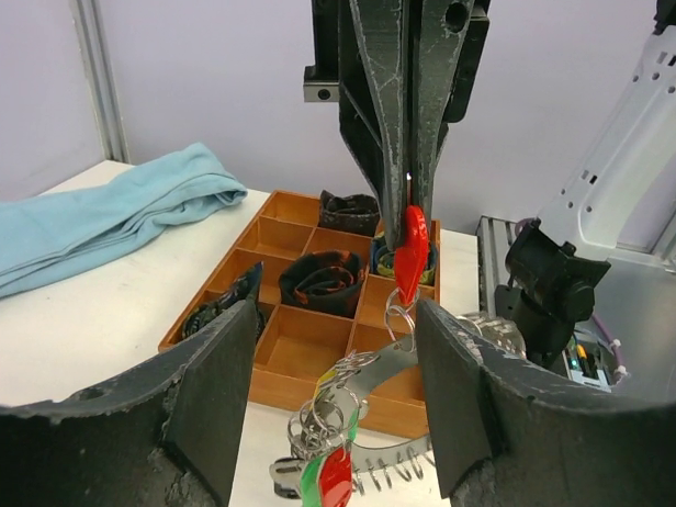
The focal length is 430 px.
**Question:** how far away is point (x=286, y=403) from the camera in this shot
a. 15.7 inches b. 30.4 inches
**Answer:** a. 15.7 inches

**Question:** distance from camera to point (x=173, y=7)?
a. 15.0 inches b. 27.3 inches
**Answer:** b. 27.3 inches

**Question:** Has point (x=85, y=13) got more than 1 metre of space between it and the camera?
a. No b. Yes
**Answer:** a. No

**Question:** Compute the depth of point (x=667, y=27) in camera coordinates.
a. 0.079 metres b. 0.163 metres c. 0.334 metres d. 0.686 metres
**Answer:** c. 0.334 metres

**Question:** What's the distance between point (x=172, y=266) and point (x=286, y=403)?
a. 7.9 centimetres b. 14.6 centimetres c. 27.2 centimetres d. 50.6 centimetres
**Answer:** c. 27.2 centimetres

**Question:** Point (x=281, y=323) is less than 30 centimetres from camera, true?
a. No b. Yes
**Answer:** a. No

